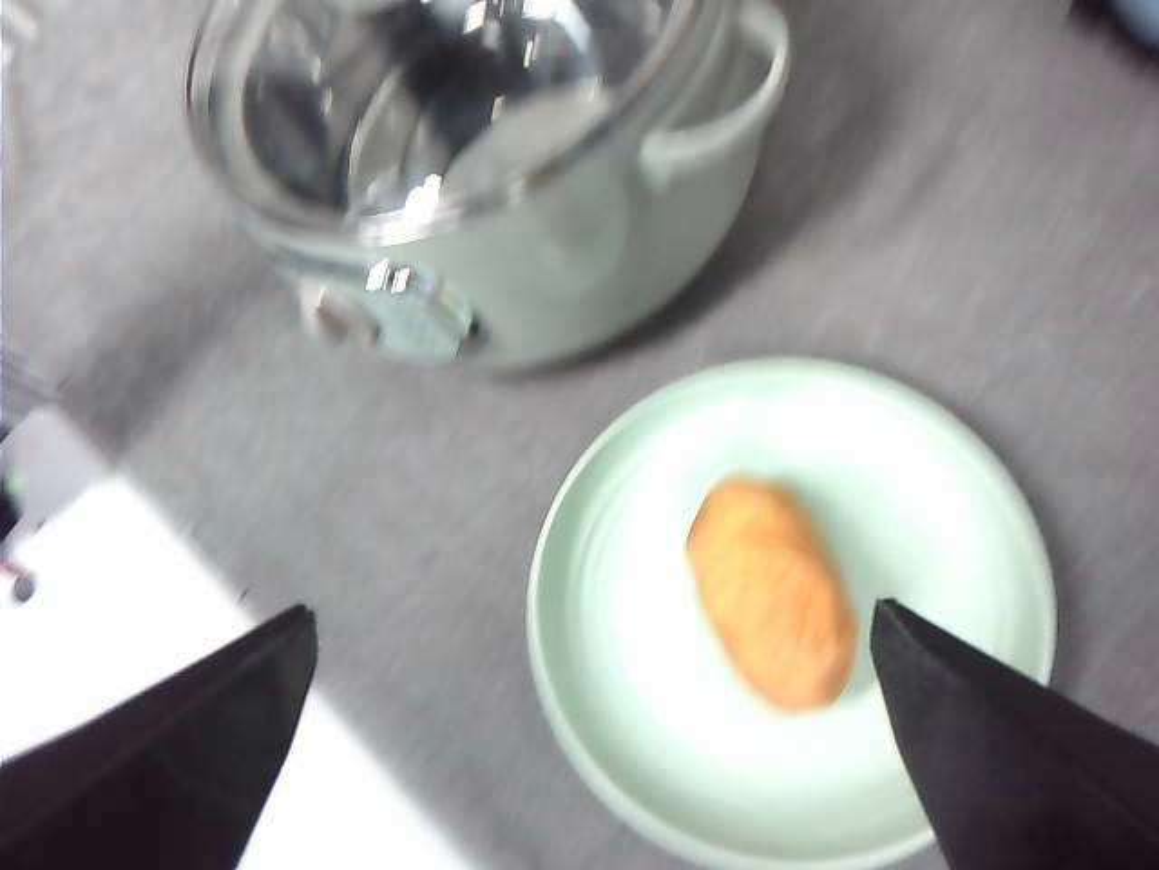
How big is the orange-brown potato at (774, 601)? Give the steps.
Real size: about 8.9 cm
Opposite edges: (721, 482), (821, 704)
Apparent size = sqrt((821 - 721)^2 + (704 - 482)^2) = 243 px
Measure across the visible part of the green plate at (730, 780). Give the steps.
Real size: about 20.3 cm
Opposite edges: (631, 823), (931, 403)
Apparent size = sqrt((931 - 631)^2 + (823 - 403)^2) = 516 px
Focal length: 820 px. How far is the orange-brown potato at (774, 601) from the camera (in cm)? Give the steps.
Distance from the camera = focal length * real size / apparent size = 820 * 8.9 / 243 = 30.0 cm
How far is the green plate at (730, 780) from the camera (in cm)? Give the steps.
Distance from the camera = focal length * real size / apparent size = 820 * 20.3 / 516 = 32.3 cm
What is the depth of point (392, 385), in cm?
44.9
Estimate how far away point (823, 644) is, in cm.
29.2
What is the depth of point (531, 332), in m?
0.365
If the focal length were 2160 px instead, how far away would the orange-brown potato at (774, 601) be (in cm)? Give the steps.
Distance from the camera = focal length * real size / apparent size = 2160 * 8.9 / 243 = 79.1 cm
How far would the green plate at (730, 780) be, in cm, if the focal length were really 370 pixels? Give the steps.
Distance from the camera = focal length * real size / apparent size = 370 * 20.3 / 516 = 14.6 cm
